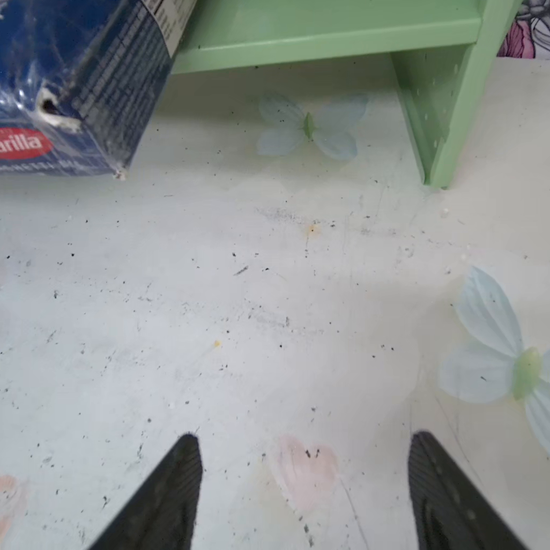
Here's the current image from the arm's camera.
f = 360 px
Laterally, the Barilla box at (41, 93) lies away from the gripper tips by seven centimetres to the left.
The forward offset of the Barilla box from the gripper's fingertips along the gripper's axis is five centimetres.
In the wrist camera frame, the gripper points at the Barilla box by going up.
